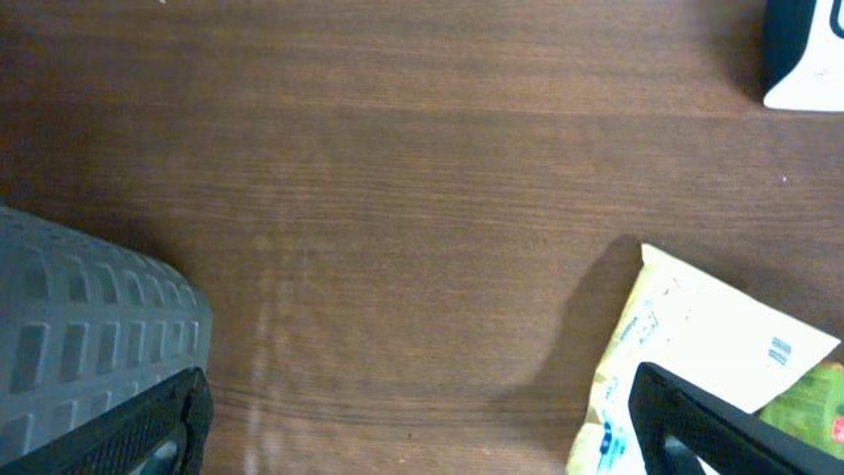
To aim at the green packet seen at [805, 413], where should the TCP go, across and up or down? Right 26 cm, down 16 cm
Is the green packet seen at [805, 413] still farther away than 7 cm along the line the tool tip is pointing? Yes
